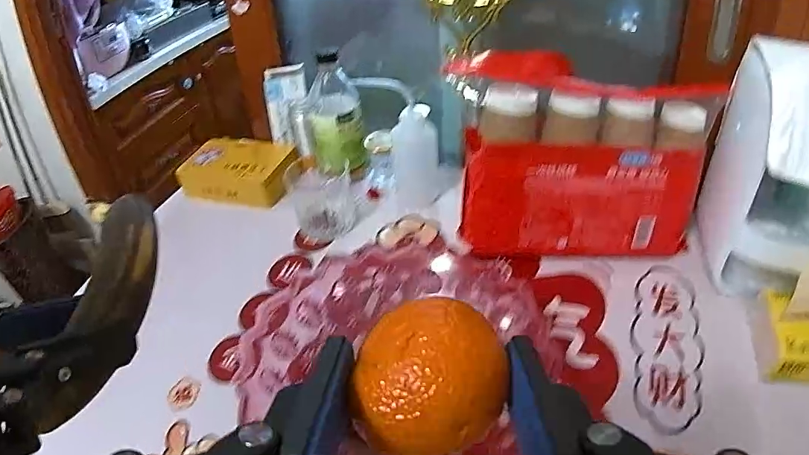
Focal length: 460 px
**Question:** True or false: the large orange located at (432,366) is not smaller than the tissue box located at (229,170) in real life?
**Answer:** false

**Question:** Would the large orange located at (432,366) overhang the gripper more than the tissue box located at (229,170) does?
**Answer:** no

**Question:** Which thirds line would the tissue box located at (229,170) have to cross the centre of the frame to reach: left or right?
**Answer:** right

